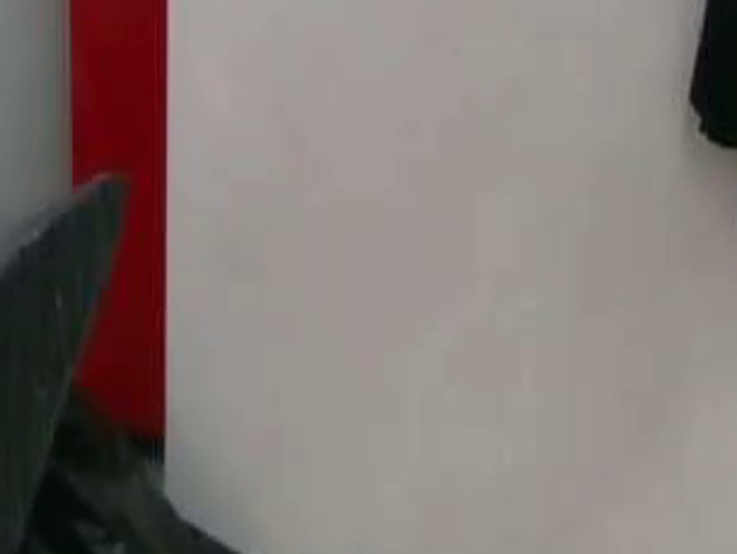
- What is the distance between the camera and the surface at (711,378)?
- About 58.4cm.
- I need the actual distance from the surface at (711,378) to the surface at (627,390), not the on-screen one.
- About 6.1cm.
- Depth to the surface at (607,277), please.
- About 58.1cm.
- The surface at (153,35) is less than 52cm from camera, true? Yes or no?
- No.
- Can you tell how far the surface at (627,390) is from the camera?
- About 60.1cm.
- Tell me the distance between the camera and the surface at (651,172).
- About 55.5cm.
